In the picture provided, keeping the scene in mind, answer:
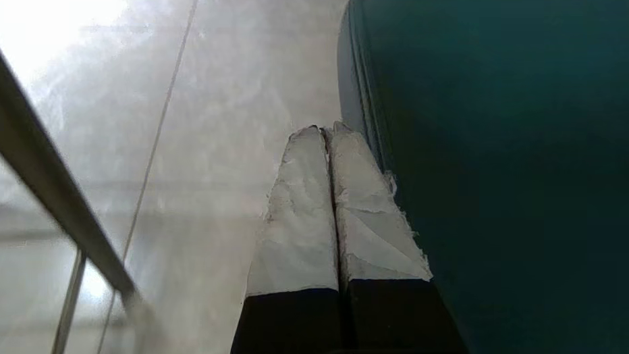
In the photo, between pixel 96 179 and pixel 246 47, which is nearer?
pixel 96 179

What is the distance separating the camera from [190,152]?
1004 mm

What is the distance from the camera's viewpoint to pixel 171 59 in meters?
1.224

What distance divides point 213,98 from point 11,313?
0.652 meters

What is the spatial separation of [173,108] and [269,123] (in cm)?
25.3

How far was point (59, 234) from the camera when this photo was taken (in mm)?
836

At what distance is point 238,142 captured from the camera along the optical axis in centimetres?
103.3

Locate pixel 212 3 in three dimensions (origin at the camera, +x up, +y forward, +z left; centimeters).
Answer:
(58.4, 143.0, 34.3)

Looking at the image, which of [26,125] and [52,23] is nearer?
[26,125]

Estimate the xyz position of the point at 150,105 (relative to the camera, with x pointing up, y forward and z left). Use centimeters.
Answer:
(18.4, 110.0, 42.5)

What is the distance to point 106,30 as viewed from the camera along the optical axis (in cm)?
130.0

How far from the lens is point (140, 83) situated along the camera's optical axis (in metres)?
1.153

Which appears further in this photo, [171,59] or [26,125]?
[171,59]

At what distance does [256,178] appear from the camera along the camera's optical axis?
3.168 feet

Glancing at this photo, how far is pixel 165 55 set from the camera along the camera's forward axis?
123.6cm

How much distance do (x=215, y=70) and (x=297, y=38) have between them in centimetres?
28.5

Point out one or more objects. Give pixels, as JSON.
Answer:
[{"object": "teal stool", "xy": [527, 150]}]

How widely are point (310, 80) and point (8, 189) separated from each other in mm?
772
